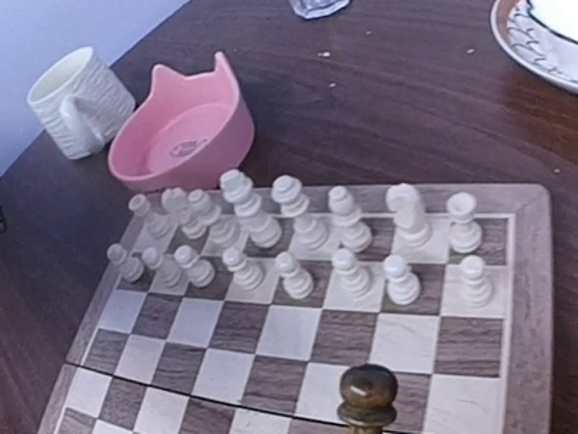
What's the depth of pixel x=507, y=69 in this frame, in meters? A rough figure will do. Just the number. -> 0.35
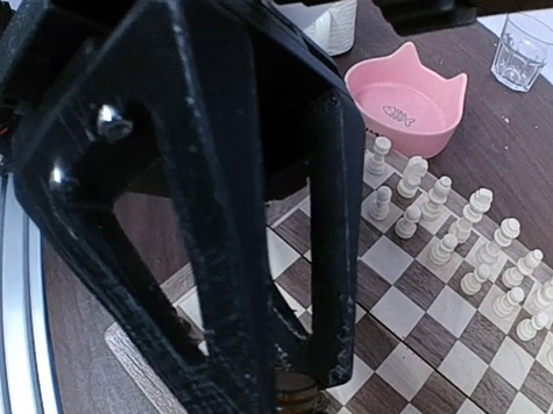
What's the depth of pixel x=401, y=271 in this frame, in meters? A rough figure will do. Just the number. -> 0.27
